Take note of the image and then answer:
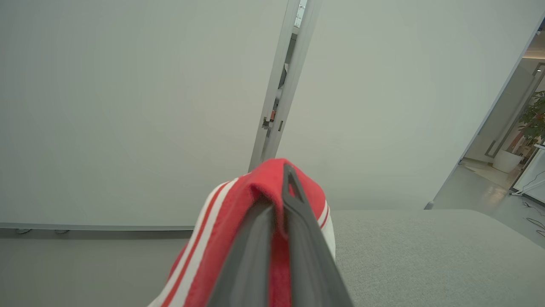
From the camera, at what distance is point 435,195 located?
1063 mm

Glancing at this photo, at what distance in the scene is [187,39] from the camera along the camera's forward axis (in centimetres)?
49.8

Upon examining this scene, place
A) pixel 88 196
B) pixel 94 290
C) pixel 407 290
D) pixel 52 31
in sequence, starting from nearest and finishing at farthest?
pixel 407 290
pixel 52 31
pixel 94 290
pixel 88 196

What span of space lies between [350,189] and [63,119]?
3.131 ft

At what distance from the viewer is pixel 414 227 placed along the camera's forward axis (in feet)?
1.734

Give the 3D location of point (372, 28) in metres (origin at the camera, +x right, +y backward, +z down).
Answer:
(0.293, -0.597, -0.366)

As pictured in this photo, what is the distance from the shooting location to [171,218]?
705 millimetres

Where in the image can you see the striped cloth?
(225,212)

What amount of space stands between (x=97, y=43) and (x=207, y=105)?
10.86 inches

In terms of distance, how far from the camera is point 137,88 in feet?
1.691

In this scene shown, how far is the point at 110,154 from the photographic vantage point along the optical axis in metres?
0.565

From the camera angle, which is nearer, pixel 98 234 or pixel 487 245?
pixel 487 245

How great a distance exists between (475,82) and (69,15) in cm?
130.7

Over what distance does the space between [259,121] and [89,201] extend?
22.21 inches

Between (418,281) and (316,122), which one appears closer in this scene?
(418,281)

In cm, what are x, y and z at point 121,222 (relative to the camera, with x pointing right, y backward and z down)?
(-48.9, -66.2, 22.1)

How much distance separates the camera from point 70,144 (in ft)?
1.728

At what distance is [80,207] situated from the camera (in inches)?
23.80
